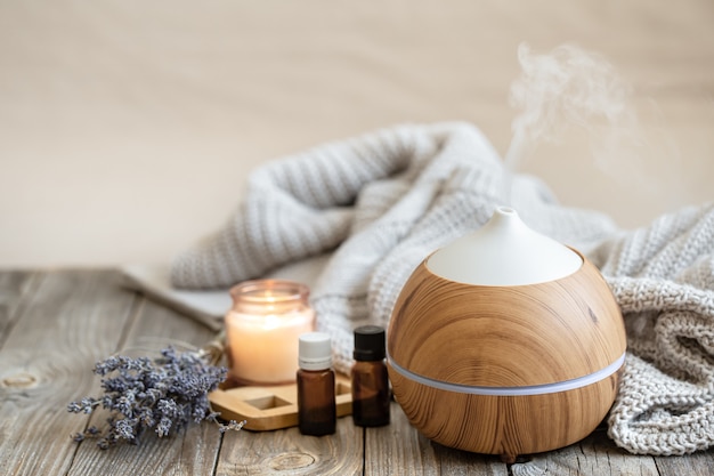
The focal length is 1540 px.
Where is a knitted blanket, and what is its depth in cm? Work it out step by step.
Location: (445, 206)
Edges: (249, 187), (710, 333)
Apparent size = √((710 - 249)² + (333 - 187)²) = 484 px
True size ≈ 41.2 cm
Depth = focal length · true size / apparent size = 1540 · 41.2 / 484 = 131.1 cm
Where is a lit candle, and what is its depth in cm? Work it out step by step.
Location: (267, 330)
Edges: (253, 384), (278, 280)
Apparent size = √((278 - 253)² + (384 - 280)²) = 107 px
True size ≈ 8.4 cm
Depth = focal length · true size / apparent size = 1540 · 8.4 / 107 = 120.9 cm
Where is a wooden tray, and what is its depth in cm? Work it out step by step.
Location: (272, 404)
Edges: (213, 409), (351, 398)
Apparent size = √((351 - 213)² + (409 - 398)²) = 138 px
True size ≈ 10.5 cm
Depth = focal length · true size / apparent size = 1540 · 10.5 / 138 = 117.2 cm
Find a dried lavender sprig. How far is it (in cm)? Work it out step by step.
Location: (154, 395)
Edges: (70, 411), (225, 377)
Apparent size = √((225 - 70)² + (411 - 377)²) = 159 px
True size ≈ 11.5 cm
Depth = focal length · true size / apparent size = 1540 · 11.5 / 159 = 111.4 cm
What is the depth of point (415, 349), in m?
1.052
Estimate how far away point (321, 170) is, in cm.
145.8
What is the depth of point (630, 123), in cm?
123.5
